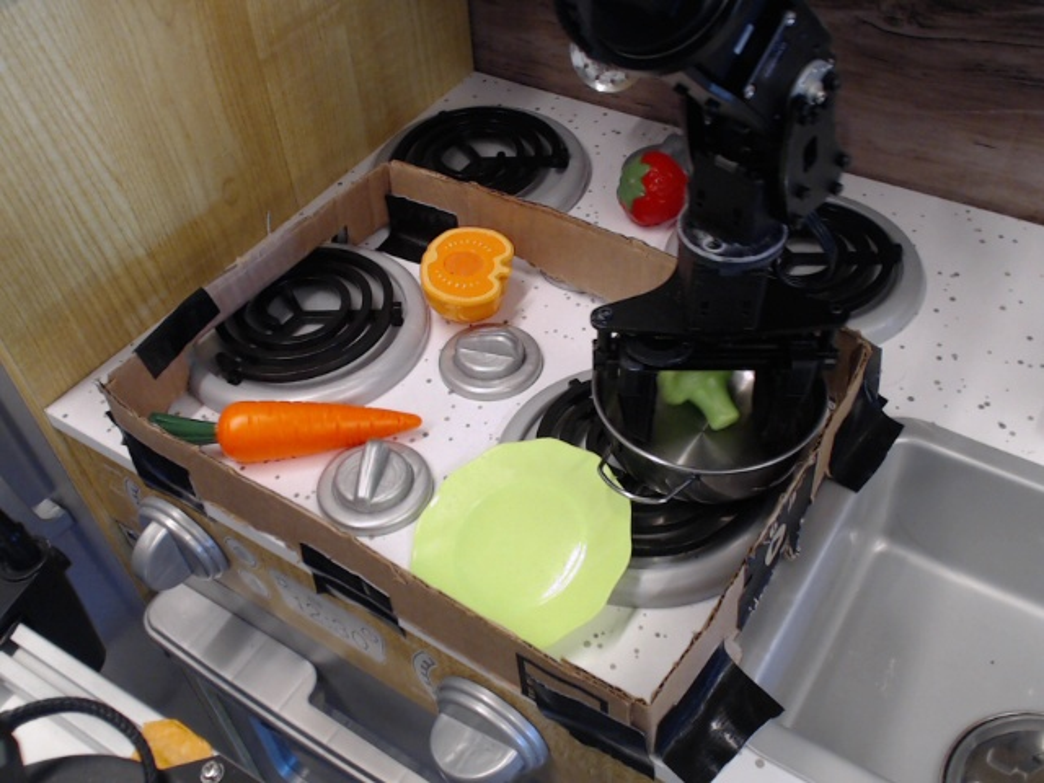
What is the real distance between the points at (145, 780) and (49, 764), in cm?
2.9
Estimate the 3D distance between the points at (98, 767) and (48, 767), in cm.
1.4
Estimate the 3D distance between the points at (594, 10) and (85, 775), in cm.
24.4
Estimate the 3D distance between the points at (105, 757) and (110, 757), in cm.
0.1
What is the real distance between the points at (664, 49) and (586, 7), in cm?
2.3
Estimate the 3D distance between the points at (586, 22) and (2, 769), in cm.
21.8
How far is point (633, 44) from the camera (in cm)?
25.5
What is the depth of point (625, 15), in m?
0.243
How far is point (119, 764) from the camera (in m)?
0.271
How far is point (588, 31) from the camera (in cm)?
26.2
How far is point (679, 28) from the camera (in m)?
0.251
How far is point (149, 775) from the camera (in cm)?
26.8
